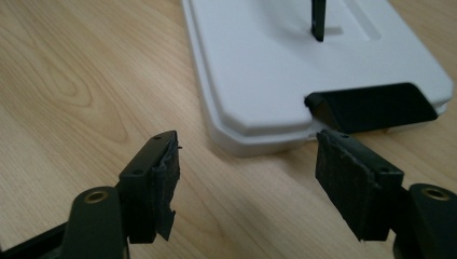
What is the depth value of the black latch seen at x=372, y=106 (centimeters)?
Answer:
Roughly 13.1cm
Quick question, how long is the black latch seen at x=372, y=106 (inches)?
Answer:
Roughly 2.7in
